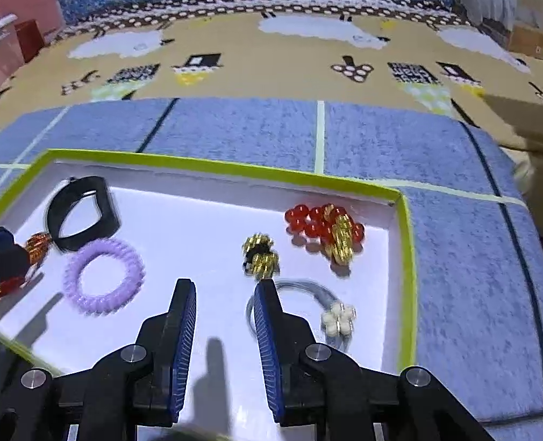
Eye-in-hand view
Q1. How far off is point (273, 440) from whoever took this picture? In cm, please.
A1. 13

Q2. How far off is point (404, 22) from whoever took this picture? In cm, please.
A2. 85

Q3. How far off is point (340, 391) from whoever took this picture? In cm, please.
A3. 7

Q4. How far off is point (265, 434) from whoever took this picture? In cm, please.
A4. 13

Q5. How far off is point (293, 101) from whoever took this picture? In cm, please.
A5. 32

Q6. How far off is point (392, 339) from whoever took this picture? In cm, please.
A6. 15

